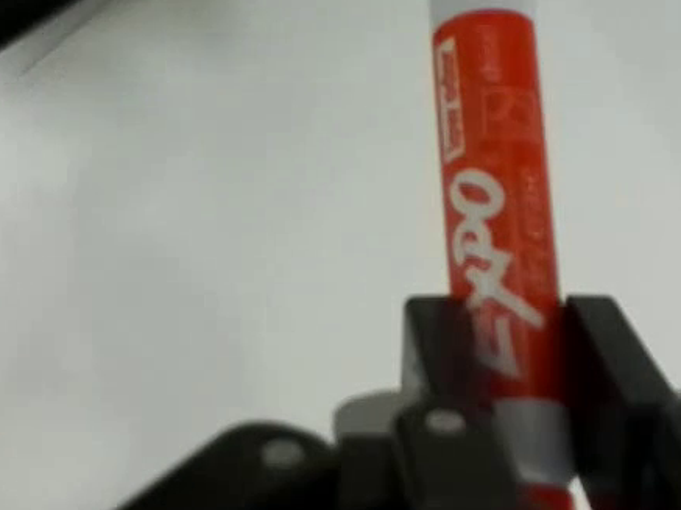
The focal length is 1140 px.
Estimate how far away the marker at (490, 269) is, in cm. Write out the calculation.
Actual size: about 1.6 cm
Edge pixels: (447, 273), (556, 263)
Size in the image = sqrt((556 - 447)^2 + (273 - 263)^2) = 109 px
Depth = focal length * actual size / size in the image = 1140 * 1.6 / 109 = 16.7 cm
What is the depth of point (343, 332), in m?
0.267
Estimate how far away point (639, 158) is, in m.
0.249
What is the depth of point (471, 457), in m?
0.120
